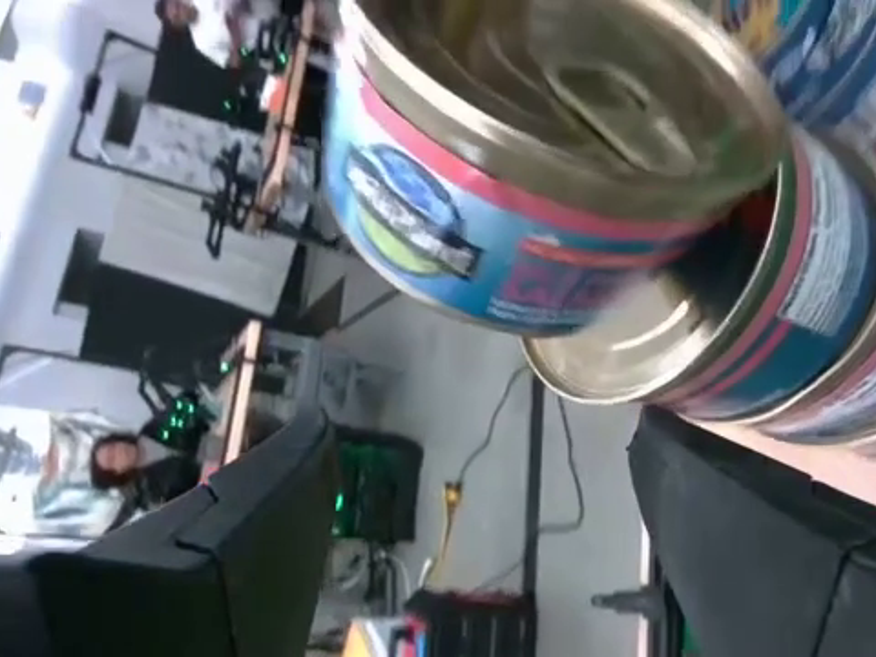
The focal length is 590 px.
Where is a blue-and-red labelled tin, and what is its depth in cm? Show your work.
Pixel: (791, 344)
Edge pixels: (727, 418), (855, 180)
Apparent size = sqrt((855 - 727)**2 + (418 - 180)**2) = 270 px
Physical size ~ 6.2 cm
Distance from the camera = focal length * physical size / apparent size = 590 * 6.2 / 270 = 13.5 cm
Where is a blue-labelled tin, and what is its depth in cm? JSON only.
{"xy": [875, 101], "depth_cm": 18.5}
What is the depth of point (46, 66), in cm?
379.5
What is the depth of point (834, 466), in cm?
25.8
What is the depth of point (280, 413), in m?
3.322
